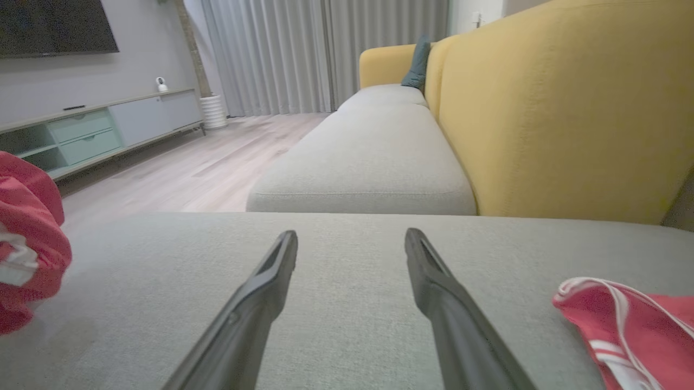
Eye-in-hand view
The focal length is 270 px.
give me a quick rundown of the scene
It's a living room seen from low over a grey seat, with a yellow-backed sofa running along the right and grey curtains at the far end. A low cabinet and a wall-mounted screen are on the left. Red fabric items with white trim lie at both sides, and two dark gripper fingers reach in from the bottom.

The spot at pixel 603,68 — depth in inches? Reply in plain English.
The scene depth at the spot at pixel 603,68 is 14.5 inches.

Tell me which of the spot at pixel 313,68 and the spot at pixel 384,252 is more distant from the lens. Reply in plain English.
Between the spot at pixel 313,68 and the spot at pixel 384,252, the greater distance from the camera belongs to the spot at pixel 313,68.

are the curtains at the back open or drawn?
The grey curtains are drawn shut.

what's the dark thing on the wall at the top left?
a wall-mounted TV

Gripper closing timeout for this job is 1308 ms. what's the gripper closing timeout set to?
It's set to 1308 ms.

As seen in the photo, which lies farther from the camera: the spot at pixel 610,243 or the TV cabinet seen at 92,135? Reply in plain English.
Comparing how far the spot at pixel 610,243 and the TV cabinet seen at 92,135 are from the camera, the farther is the TV cabinet seen at 92,135.

